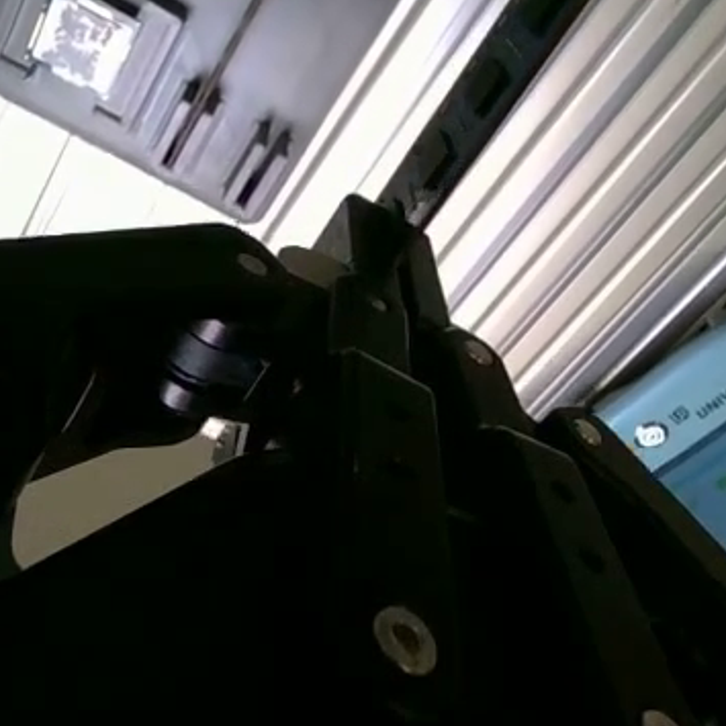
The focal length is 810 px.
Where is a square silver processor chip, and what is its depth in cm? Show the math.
Position in the image: (82, 39)
Edge pixels: (41, 20), (124, 61)
Apparent size = √((124 - 41)² + (61 - 20)²) = 93 px
True size ≈ 3.6 cm
Depth = focal length × true size / apparent size = 810 × 3.6 / 93 = 31.4 cm
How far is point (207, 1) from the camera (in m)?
0.332
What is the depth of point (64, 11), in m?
0.321
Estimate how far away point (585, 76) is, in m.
0.356
